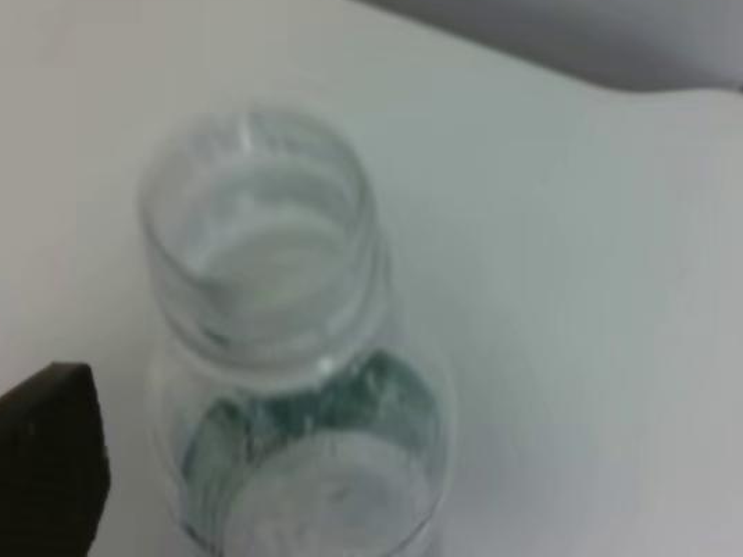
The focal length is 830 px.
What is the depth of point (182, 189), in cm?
31.4
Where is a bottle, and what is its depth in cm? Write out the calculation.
Location: (300, 417)
Edge pixels: (159, 342), (405, 330)
Apparent span = sqrt((405 - 159)^2 + (342 - 330)^2) = 246 px
Physical span: about 8.1 cm
Depth = focal length * physical span / apparent span = 830 * 8.1 / 246 = 27.3 cm
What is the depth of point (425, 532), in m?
0.244
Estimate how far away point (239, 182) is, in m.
0.318
